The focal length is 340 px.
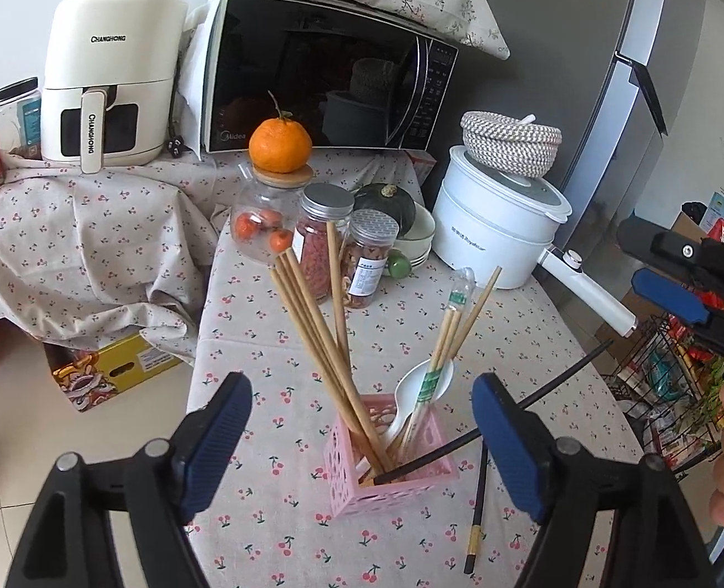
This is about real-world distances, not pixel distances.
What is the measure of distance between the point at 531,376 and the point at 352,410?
0.334 metres

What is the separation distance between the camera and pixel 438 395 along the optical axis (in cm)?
23.4

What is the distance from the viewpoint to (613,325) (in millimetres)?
449

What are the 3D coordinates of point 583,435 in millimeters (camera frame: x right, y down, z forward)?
(305, 196, 369)

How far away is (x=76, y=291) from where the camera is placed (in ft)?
1.337

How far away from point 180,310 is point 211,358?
0.930ft

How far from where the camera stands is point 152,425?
0.534 meters

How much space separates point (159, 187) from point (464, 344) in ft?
1.645

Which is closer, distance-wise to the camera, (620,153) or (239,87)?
(239,87)

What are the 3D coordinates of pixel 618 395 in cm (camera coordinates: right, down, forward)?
(55.5, 22.2, 55.9)

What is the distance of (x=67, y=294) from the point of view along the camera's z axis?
1.313ft

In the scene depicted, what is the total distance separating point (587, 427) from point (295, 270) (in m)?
0.455

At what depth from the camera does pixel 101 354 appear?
1.525 ft

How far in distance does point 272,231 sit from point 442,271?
0.948 feet

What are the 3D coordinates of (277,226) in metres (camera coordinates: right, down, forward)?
(-0.118, -0.094, 0.459)

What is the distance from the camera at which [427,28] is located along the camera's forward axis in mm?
455

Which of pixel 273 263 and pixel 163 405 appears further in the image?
pixel 163 405

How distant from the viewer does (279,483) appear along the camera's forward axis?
263 millimetres

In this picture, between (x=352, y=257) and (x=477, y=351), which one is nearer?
(x=352, y=257)

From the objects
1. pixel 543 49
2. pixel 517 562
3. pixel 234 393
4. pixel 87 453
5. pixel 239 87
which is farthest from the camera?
pixel 543 49

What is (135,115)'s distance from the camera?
14.55 inches

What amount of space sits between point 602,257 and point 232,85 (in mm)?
1387

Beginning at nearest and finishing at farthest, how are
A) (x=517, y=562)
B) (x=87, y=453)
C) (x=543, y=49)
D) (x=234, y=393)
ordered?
(x=234, y=393) → (x=517, y=562) → (x=87, y=453) → (x=543, y=49)
